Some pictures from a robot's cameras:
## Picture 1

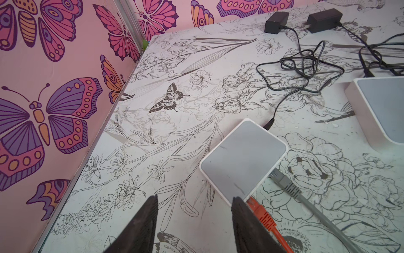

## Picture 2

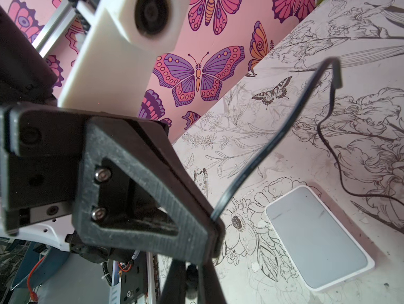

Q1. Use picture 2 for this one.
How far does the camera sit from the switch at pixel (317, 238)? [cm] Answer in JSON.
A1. {"result_cm": 21.4}

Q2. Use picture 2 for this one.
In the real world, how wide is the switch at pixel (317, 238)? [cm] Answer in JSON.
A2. {"result_cm": 7.0}

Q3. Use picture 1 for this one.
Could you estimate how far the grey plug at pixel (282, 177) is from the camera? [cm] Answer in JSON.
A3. {"result_cm": 17.0}

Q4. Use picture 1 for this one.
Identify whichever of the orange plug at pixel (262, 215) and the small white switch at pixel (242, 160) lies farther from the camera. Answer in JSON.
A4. {"result": "small white switch"}

